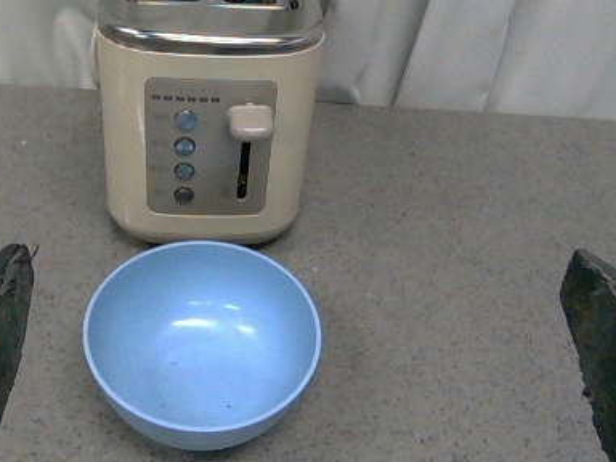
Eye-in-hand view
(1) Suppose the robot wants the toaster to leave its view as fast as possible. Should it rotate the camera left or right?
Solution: right
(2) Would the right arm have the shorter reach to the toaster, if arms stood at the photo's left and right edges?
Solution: no
